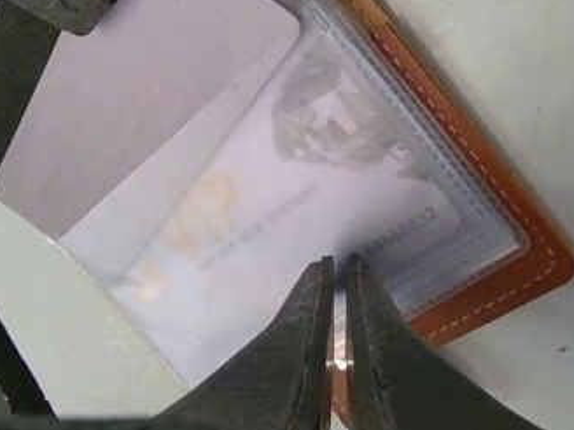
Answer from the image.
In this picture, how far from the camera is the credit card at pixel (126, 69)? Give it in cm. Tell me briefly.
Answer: It's roughly 14.5 cm from the lens.
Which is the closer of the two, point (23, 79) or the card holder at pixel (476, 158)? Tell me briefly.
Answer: The card holder at pixel (476, 158), by the look of it.
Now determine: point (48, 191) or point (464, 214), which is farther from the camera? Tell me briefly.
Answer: Point (48, 191) sits farther back.
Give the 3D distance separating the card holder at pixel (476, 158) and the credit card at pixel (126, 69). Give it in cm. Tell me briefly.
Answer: It's about 6.8 cm.
